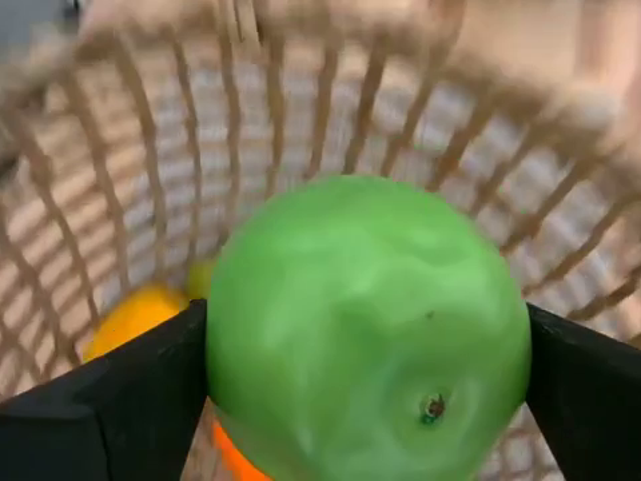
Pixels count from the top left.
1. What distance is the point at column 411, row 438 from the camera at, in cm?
8
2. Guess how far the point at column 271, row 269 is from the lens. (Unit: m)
0.08
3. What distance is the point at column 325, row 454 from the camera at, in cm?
7
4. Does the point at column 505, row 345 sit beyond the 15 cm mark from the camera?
nope
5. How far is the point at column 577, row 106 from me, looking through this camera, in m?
0.15
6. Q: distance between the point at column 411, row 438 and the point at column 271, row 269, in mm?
40
